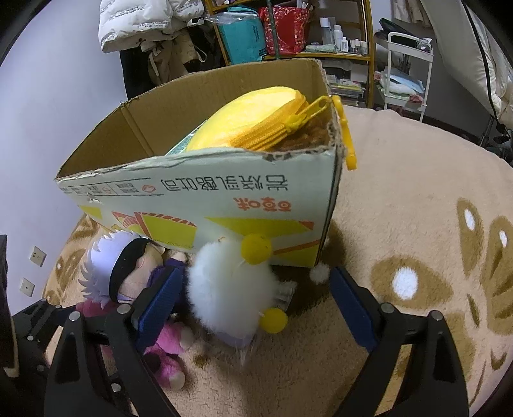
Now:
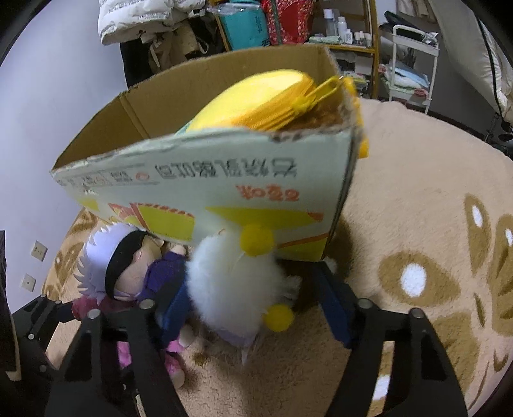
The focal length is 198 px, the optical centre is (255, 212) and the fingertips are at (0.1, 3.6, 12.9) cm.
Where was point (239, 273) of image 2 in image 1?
[239, 279]
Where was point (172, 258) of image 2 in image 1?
[173, 264]
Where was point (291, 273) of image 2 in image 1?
[286, 278]
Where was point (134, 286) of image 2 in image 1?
[137, 291]
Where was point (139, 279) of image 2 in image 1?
[142, 284]
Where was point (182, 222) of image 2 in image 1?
[184, 231]
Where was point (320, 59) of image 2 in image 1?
[314, 74]
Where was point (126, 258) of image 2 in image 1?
[130, 264]
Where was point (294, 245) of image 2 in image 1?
[289, 252]
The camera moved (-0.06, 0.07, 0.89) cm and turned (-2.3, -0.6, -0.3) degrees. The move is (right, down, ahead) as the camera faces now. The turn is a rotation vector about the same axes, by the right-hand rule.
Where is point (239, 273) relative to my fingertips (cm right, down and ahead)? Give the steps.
Same point in image 1: (239, 279)
Lens distortion: small
Corrected for the turn = (239, 279) rotated by (2.3, 0.6, 0.3) degrees = (241, 270)
Parallax in y = 270 - 273 = -3 px, too small to triangulate
Depth by eye ≈ 9.3 cm
Right of the camera = (x - centre x) · depth / focal length = (239 - 255) · 9.3 / 198 = -0.8 cm
Down from the camera = (y - centre y) · depth / focal length = (273 - 212) · 9.3 / 198 = 2.9 cm
From the fingertips = (right, down, depth) - fingertips = (-0.8, 2.9, 9.3) - (0.1, 3.6, 12.9) = (-0.9, -0.7, -3.6) cm
Between the fingers? maybe
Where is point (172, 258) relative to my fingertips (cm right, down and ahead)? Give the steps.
Same point in image 1: (173, 264)
Lens distortion: small
Corrected for the turn = (173, 264) rotated by (2.3, 0.6, 0.3) degrees = (176, 255)
Parallax in x = 176 - 172 = 4 px, too small to triangulate
Depth by eye ≈ 14.9 cm
Right of the camera ≈ -6.8 cm
Down from the camera ≈ 3.7 cm
From the fingertips = (right, down, depth) - fingertips = (-6.8, 3.7, 14.9) - (0.1, 3.6, 12.9) = (-6.9, 0.1, 2.0) cm
Between the fingers? no
